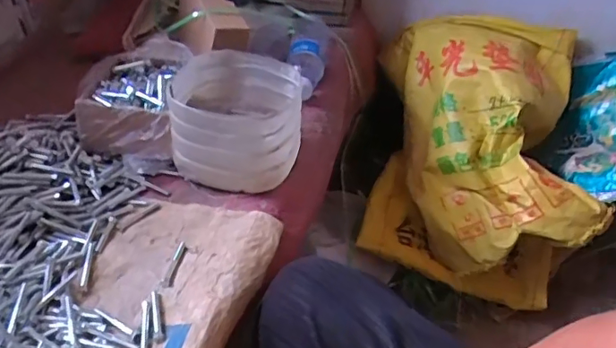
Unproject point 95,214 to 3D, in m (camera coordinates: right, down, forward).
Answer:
(-0.246, 0.047, 0.606)

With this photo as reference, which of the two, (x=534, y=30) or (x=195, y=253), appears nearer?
(x=195, y=253)

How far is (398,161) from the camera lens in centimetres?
102.3

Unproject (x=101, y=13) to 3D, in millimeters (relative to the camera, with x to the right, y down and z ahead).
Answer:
(-385, -298, 979)

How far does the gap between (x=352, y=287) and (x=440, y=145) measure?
0.508m

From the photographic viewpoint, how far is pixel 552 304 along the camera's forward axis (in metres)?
1.013

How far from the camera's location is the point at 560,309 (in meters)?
1.010

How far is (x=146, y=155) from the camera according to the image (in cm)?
65.2

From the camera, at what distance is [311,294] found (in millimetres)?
501

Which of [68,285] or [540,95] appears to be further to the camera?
[540,95]

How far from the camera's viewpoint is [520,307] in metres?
0.996

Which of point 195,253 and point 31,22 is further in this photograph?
point 31,22

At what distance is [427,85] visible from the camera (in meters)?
0.992

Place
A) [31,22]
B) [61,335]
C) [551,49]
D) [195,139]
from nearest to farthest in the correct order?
[61,335] → [195,139] → [31,22] → [551,49]

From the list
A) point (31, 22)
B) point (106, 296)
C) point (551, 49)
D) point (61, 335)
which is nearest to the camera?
point (61, 335)

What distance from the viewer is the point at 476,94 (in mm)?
917

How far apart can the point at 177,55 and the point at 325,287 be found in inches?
17.18

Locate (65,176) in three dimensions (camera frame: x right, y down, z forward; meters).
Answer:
(-0.289, 0.003, 0.626)

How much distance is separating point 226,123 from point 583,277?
0.824 meters

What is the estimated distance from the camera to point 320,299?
0.496 meters

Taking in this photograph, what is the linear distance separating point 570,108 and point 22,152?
3.058ft

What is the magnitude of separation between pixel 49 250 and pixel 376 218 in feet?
1.975

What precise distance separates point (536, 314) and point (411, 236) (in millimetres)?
277
